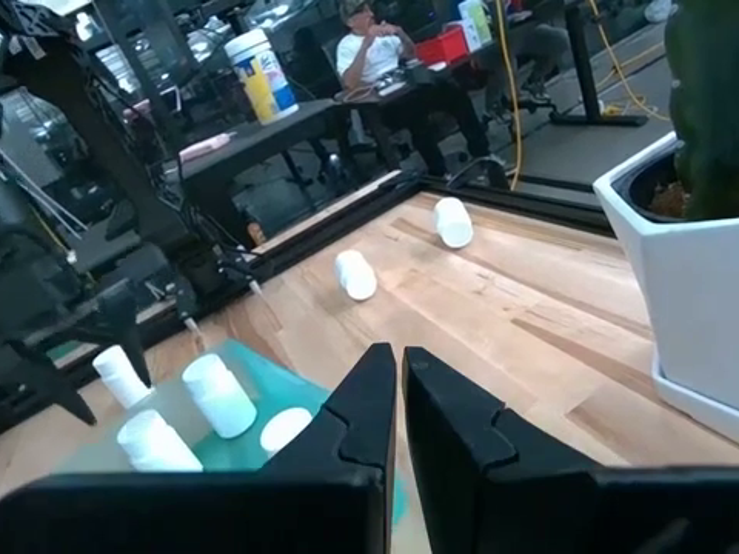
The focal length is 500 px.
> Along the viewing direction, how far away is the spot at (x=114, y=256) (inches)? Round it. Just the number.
45
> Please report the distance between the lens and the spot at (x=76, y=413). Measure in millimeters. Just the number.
381
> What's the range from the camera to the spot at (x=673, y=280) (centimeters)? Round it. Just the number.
23
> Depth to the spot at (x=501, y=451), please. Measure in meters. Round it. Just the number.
0.06
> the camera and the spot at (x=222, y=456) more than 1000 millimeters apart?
Nope
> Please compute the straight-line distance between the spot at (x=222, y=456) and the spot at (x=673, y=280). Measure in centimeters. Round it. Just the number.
37
